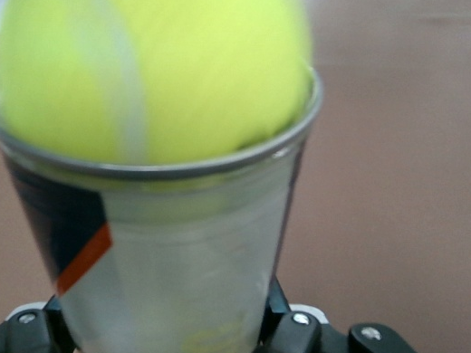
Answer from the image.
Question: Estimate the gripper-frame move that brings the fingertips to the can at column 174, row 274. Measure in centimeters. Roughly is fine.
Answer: 1 right / 4 up / 7 back

